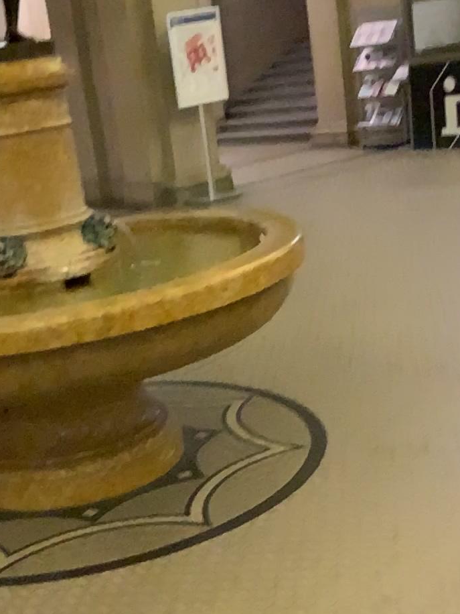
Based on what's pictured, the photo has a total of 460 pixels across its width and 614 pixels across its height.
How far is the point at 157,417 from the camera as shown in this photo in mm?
4235

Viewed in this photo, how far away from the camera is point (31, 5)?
3.65m

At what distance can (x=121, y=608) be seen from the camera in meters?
2.91

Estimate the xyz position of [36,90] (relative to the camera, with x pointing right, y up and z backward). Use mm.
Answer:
(-650, 724, -3602)

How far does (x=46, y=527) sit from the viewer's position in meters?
3.45

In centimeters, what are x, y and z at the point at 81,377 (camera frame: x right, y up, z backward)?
(-44, -21, -313)

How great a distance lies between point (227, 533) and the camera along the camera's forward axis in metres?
3.29

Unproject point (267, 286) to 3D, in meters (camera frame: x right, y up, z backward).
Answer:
(0.12, 0.06, -3.48)

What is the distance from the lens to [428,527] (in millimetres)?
3169

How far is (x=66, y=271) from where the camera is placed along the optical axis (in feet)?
12.1

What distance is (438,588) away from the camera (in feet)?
9.23

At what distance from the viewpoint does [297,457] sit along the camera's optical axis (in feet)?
12.5
